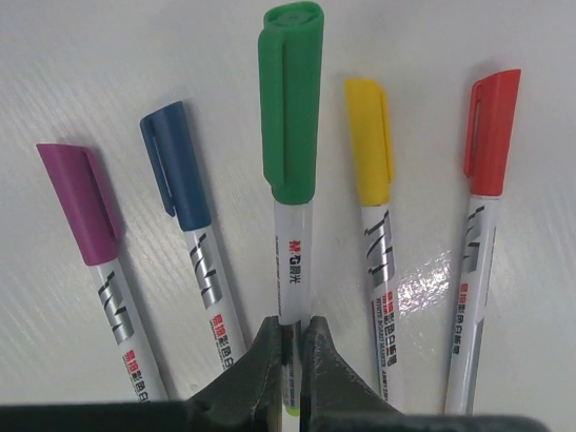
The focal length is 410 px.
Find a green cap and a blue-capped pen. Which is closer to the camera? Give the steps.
Green cap: pixel (291, 37), depth ≈ 7.4 cm
Blue-capped pen: pixel (164, 129), depth ≈ 12.8 cm
Comparison: 7.4 < 12.8
Closer: green cap
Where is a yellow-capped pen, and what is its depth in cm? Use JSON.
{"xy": [365, 97], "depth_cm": 13.1}
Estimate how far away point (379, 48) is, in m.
0.14
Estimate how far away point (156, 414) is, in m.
0.03
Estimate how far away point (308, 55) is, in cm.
7.7
